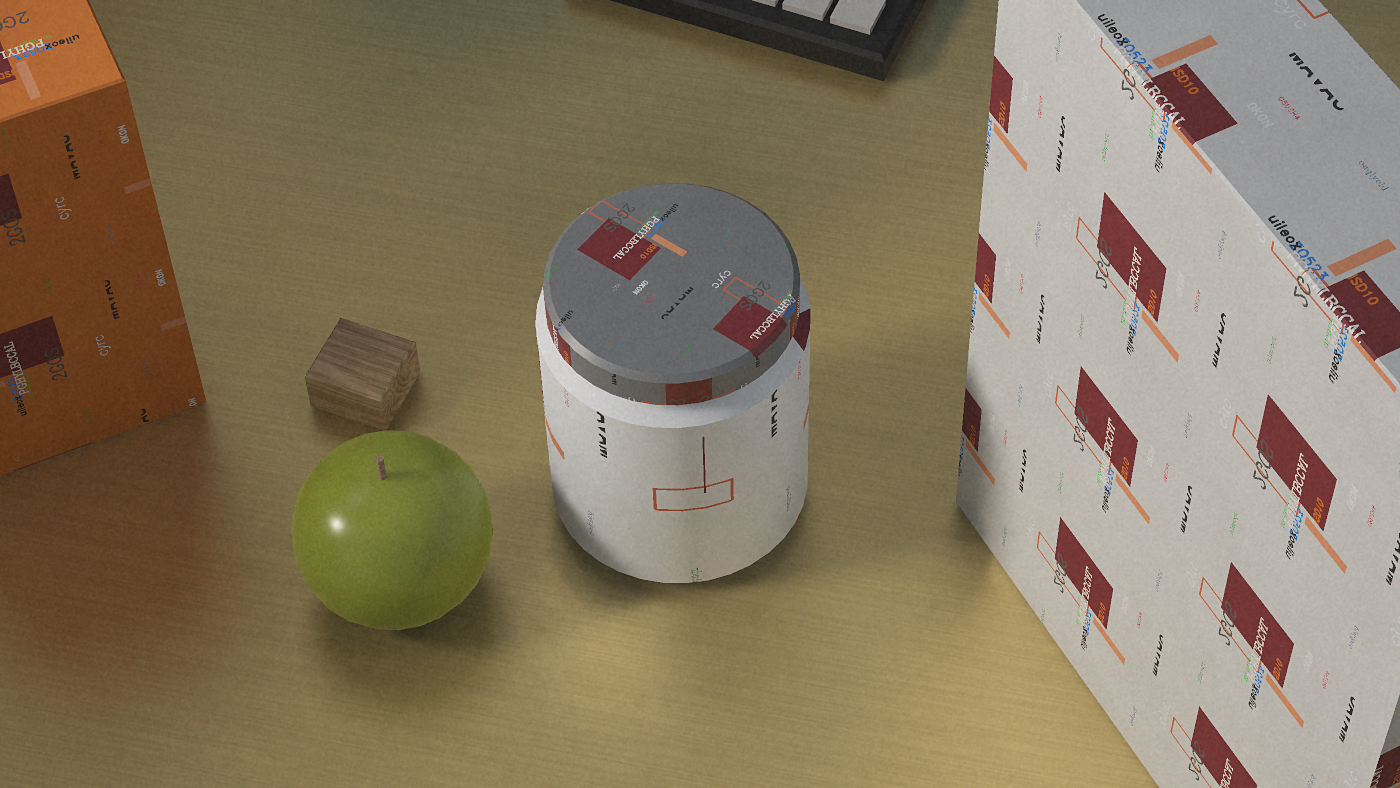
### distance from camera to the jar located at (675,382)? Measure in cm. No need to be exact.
91

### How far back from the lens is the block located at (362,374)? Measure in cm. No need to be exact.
103

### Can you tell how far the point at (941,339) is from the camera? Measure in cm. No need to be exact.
105

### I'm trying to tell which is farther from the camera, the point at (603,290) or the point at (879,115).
point at (879,115)

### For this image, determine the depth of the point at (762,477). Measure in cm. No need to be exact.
96

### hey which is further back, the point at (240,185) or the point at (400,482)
point at (240,185)

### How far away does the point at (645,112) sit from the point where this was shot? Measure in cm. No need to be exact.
112

